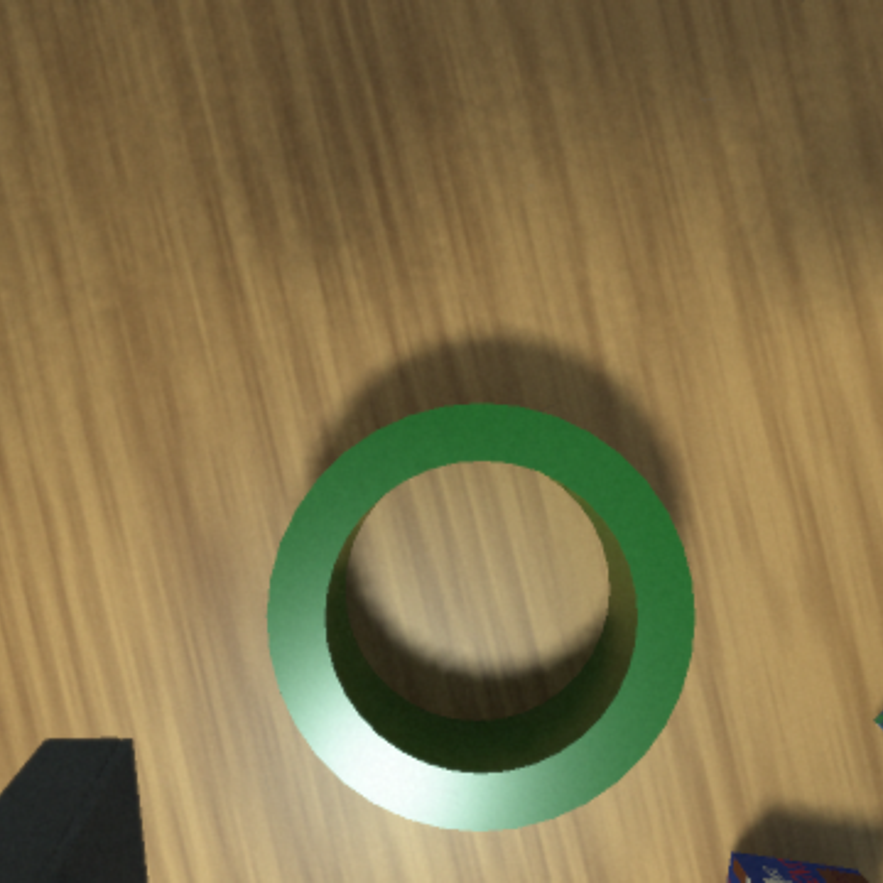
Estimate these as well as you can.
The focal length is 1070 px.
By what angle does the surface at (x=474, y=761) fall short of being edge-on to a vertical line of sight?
1°
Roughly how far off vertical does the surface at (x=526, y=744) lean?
0°
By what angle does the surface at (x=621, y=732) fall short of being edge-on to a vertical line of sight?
90°
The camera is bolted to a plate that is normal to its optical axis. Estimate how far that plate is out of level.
1°
